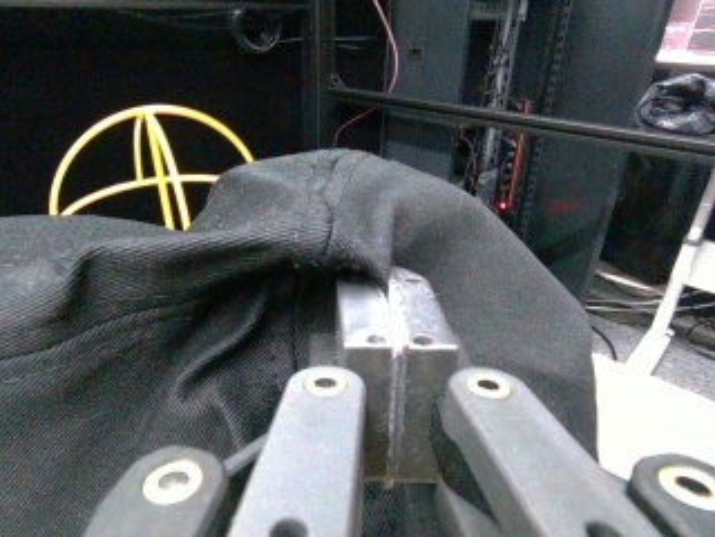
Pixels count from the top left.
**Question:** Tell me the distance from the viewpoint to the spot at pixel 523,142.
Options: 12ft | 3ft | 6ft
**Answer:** 6ft

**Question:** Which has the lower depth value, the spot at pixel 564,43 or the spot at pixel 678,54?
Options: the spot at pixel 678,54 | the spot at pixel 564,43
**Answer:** the spot at pixel 678,54

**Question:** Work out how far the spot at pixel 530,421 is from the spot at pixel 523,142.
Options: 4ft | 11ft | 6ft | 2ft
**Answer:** 6ft

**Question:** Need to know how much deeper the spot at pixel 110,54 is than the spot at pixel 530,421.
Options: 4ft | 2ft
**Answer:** 4ft

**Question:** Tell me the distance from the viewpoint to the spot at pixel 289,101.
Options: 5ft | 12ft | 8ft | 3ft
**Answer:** 5ft

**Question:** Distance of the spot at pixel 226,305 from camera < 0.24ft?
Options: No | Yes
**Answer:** No

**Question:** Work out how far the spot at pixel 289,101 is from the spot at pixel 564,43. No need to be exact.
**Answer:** 3ft

